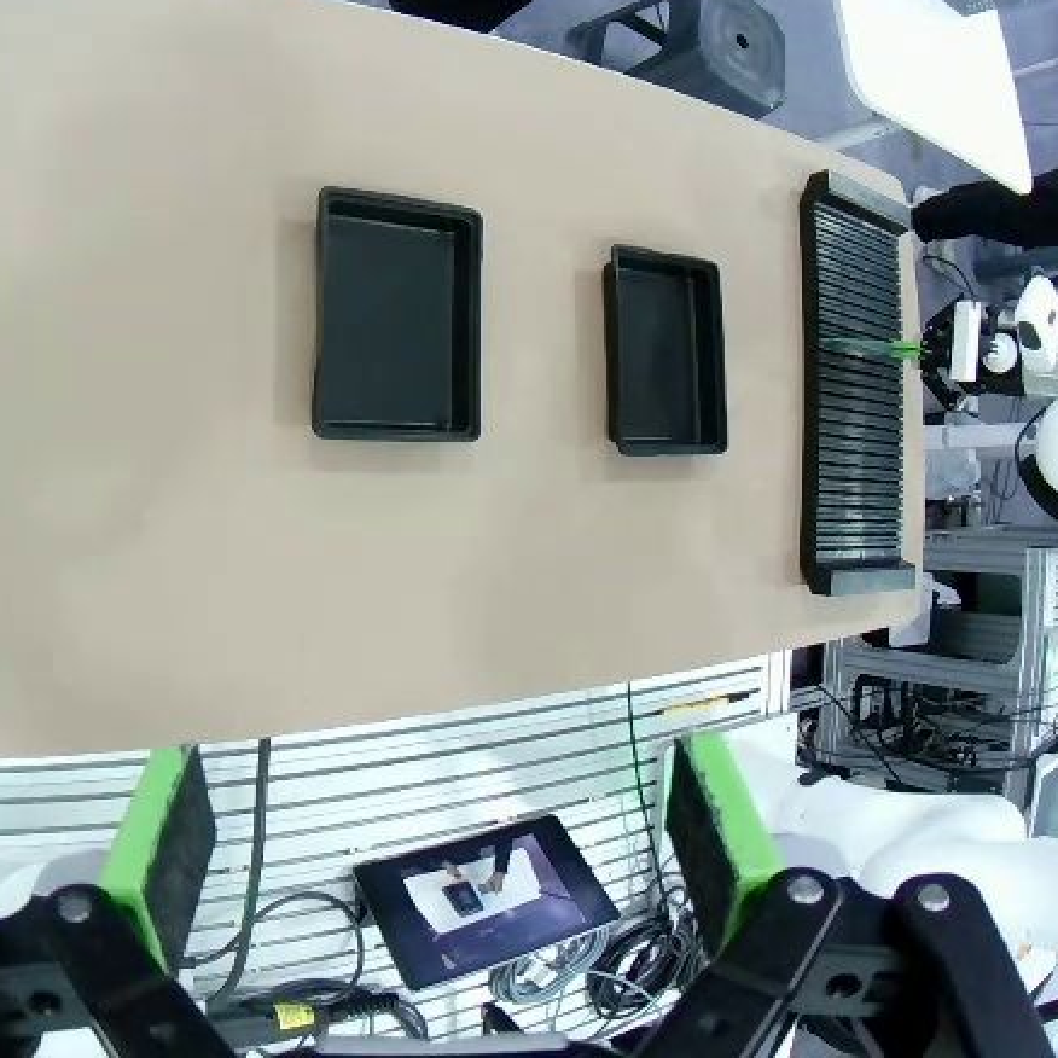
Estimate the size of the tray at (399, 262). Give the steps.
True size: about 18.8 cm
Edge pixels: (395, 439), (398, 200)
Size in pixels = sqrt((398 - 395)^2 + (439 - 200)^2) = 239 px
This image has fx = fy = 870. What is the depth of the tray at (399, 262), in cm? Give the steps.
Depth = focal length * true size / size in pixels = 870 * 18.8 / 239 = 68.4 cm
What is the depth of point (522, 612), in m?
0.74
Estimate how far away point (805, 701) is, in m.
2.02
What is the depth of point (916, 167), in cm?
256.0
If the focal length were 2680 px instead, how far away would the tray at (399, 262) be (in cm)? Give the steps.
Depth = focal length * true size / size in pixels = 2680 * 18.8 / 239 = 210.8 cm
